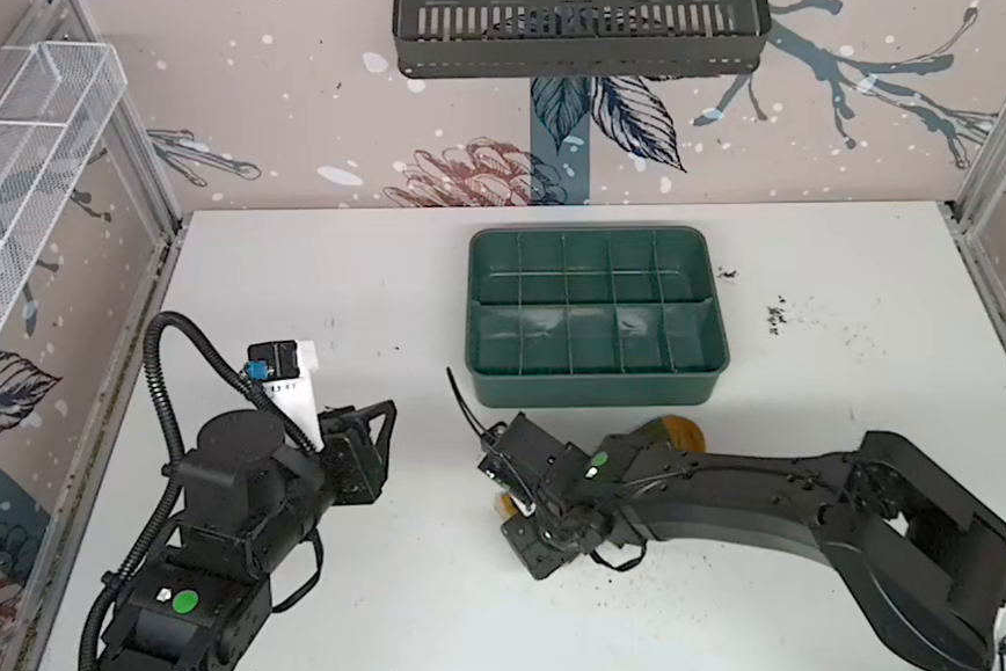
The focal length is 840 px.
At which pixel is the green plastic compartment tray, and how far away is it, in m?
(560, 316), 1.088 m
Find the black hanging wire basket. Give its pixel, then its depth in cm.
(459, 14), 95.2 cm
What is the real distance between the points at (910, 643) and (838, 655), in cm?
38.4
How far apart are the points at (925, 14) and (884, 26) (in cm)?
4.7
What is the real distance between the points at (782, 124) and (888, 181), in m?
0.20
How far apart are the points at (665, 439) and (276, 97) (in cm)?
66.9
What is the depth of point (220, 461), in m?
0.55
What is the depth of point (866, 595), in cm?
48.8
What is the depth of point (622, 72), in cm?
110.6
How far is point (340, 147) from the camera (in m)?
1.18
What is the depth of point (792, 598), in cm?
87.2
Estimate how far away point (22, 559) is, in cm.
92.2
